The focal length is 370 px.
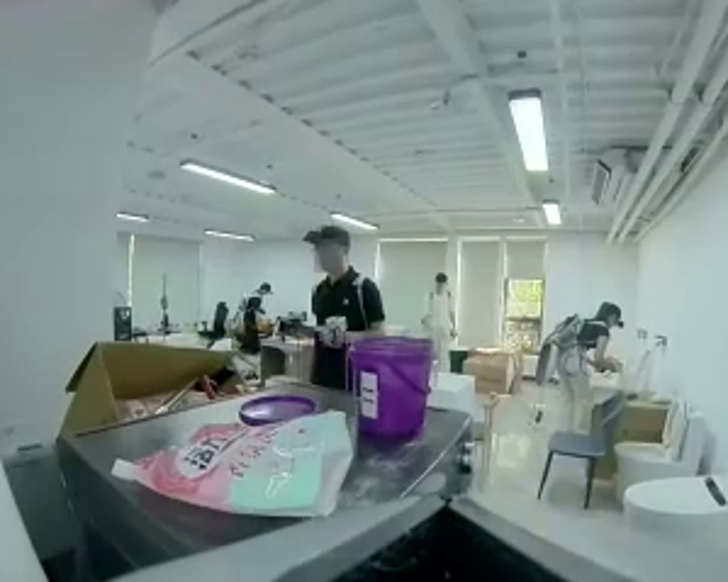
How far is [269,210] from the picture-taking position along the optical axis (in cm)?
448.3

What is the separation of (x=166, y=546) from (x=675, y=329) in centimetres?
375.7

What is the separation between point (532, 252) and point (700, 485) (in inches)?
129.40

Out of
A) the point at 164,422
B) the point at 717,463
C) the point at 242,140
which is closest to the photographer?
the point at 164,422

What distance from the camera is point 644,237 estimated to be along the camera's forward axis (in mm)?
3681

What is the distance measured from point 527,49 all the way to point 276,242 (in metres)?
3.545

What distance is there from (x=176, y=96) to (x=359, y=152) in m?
1.733

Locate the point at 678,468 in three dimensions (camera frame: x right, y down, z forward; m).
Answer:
(1.917, 1.120, 1.610)

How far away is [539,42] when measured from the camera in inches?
65.53

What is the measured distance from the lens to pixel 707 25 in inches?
32.83

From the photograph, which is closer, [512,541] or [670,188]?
[512,541]

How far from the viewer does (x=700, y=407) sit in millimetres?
1828

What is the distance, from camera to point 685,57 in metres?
1.071

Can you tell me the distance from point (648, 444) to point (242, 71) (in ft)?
12.336

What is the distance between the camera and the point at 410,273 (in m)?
4.582

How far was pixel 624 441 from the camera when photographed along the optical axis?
79.55 inches

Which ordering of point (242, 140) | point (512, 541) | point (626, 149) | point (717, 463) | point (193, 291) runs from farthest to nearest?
point (193, 291), point (242, 140), point (626, 149), point (717, 463), point (512, 541)

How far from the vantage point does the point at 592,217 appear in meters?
3.773

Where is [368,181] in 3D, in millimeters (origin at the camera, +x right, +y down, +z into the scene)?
(36, -1279, 4245)

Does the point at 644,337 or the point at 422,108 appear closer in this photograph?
the point at 422,108

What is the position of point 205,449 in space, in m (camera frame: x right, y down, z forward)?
(-0.194, 0.184, 0.414)

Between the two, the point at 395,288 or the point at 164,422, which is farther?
the point at 395,288

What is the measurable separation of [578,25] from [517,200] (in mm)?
2674
